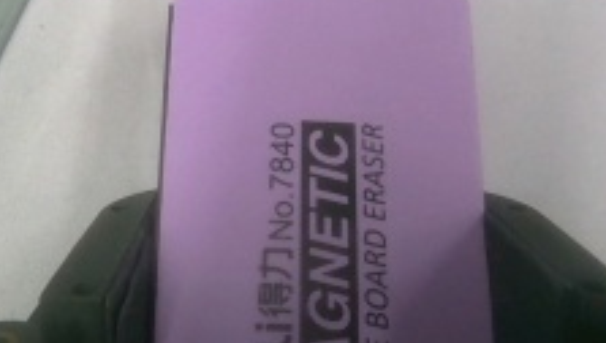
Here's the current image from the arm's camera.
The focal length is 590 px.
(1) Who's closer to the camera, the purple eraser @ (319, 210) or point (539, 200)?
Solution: purple eraser @ (319, 210)
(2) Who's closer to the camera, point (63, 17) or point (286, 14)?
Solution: point (286, 14)
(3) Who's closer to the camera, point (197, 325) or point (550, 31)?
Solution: point (197, 325)
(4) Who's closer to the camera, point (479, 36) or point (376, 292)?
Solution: point (376, 292)
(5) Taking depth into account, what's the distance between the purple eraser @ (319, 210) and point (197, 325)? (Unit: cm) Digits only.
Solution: 2.1
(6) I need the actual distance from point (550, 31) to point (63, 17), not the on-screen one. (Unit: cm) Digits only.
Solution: 10.9
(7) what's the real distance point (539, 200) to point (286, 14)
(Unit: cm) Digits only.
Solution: 7.5
